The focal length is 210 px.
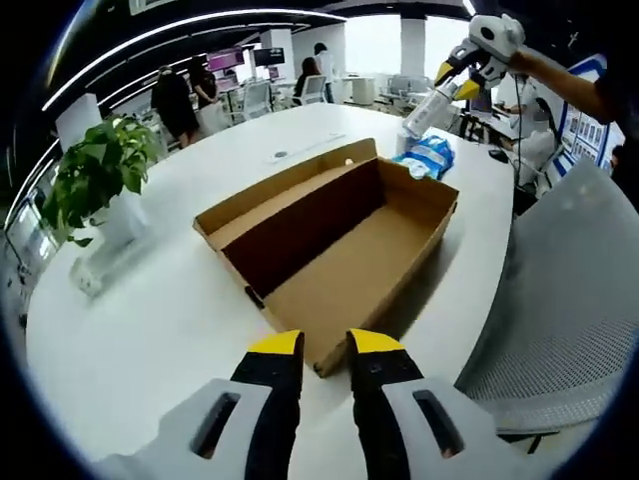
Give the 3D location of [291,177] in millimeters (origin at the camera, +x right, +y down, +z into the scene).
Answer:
(-73, -122, 412)

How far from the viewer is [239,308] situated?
252 millimetres

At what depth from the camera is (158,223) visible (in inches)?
15.34

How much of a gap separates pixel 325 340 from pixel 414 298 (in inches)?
5.01

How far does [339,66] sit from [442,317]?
5949 mm

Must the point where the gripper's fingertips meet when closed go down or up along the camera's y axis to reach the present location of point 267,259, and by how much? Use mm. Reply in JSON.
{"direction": "up", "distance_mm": 24}

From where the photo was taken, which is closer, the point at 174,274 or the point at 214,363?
the point at 214,363

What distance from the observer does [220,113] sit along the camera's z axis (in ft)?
7.530

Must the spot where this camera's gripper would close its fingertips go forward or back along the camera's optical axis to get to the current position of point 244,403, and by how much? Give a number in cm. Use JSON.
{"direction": "back", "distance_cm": 7.8}

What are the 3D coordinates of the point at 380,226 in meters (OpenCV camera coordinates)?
(0.090, -0.019, 0.346)

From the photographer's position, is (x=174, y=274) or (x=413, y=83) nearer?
(x=174, y=274)

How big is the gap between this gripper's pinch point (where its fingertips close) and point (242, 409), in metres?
0.083

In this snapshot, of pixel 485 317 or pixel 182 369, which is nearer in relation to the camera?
pixel 182 369

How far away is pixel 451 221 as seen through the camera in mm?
354

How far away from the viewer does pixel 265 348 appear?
3.33 inches

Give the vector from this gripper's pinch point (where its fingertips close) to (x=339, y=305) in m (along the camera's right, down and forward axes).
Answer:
(0.018, 0.032, 0.127)

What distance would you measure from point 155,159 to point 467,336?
3417 mm

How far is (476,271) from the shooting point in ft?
0.899

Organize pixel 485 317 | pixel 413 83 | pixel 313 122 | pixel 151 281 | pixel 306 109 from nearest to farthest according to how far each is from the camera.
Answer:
pixel 485 317, pixel 151 281, pixel 313 122, pixel 306 109, pixel 413 83

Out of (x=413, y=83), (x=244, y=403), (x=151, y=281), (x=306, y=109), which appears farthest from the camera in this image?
(x=413, y=83)

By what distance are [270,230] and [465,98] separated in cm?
32.5

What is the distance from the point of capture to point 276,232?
0.820ft

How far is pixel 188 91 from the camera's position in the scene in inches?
65.00

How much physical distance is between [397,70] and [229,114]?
4.093 m

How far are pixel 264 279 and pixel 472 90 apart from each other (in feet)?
1.287

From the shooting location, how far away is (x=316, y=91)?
8.446ft

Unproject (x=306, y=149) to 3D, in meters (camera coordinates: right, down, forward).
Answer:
(-0.062, -0.261, 0.584)
